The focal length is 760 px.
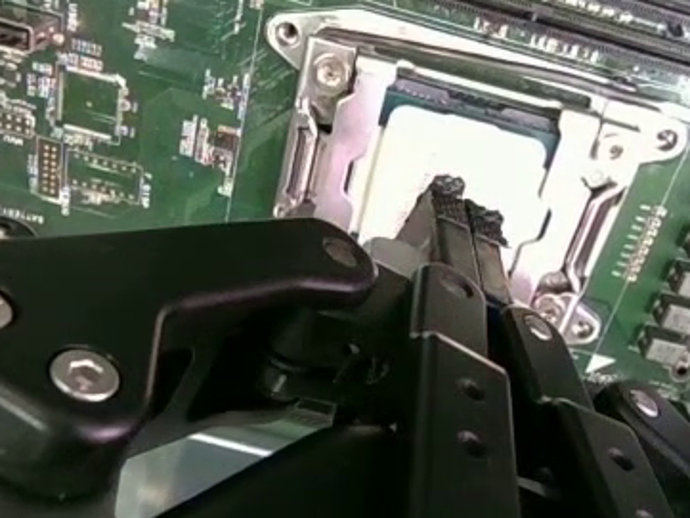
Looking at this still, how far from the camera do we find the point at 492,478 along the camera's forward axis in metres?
0.076

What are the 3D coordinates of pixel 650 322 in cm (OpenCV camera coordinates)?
(8.3, 1.7, 20.2)

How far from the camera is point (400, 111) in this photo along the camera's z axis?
0.178 m

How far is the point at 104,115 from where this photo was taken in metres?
0.196

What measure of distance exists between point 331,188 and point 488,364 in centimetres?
9.8

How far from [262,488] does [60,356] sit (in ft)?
0.076

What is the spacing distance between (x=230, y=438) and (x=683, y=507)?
15.1 centimetres

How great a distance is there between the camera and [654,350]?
19.8 cm

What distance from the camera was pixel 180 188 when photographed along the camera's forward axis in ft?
0.662

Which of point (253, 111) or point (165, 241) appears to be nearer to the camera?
point (165, 241)

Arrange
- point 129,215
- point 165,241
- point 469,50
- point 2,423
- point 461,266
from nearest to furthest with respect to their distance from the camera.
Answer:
point 2,423 < point 165,241 < point 461,266 < point 469,50 < point 129,215

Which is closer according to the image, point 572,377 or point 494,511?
point 494,511

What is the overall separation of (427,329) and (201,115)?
0.367ft

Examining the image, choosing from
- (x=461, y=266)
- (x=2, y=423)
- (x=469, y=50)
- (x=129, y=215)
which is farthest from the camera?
(x=129, y=215)

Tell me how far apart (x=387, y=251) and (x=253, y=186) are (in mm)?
77

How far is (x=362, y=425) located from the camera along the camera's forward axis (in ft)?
0.295

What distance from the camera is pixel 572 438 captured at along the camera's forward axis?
91 mm

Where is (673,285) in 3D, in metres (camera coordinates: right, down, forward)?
(0.086, 0.007, 0.192)

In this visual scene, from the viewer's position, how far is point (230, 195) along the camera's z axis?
0.660 ft

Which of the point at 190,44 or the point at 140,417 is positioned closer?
the point at 140,417

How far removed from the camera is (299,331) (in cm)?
10.7

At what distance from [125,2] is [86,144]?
3.8 cm

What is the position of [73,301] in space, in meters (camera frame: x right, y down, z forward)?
(-0.028, 0.004, 0.081)
